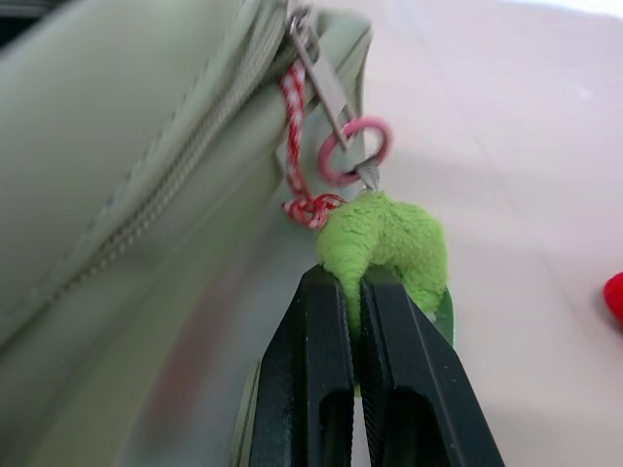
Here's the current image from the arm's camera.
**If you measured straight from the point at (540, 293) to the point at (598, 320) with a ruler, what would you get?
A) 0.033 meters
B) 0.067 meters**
A

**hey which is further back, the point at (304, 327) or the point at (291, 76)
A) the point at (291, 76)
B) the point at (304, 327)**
A

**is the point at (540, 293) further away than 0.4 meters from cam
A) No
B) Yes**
A

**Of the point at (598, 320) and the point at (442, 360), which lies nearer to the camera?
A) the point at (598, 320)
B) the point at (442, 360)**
B

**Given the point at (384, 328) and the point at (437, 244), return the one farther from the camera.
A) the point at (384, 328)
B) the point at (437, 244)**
B

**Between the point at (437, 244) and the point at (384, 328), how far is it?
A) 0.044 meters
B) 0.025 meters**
A

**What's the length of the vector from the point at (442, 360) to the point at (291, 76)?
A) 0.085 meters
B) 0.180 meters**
A

